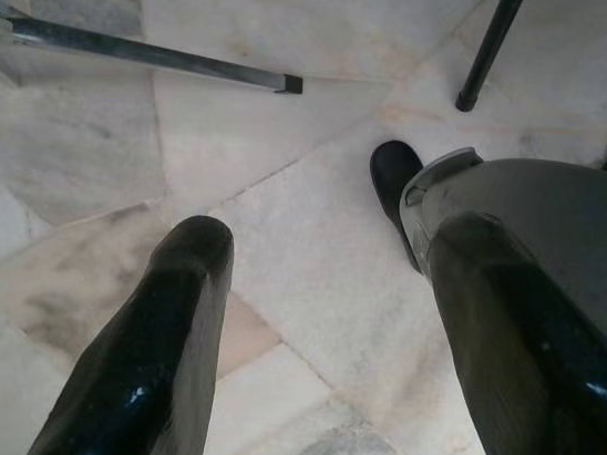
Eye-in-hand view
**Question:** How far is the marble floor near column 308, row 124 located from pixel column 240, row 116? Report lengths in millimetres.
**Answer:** 88 mm

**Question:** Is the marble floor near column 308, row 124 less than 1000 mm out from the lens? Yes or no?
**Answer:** yes

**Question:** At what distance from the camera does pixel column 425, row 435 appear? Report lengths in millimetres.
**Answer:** 611 mm

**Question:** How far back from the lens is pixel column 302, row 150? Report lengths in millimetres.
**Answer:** 574 mm

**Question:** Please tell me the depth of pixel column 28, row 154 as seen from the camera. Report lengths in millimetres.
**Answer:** 589 mm

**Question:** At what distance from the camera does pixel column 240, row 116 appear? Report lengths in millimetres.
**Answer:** 571 mm

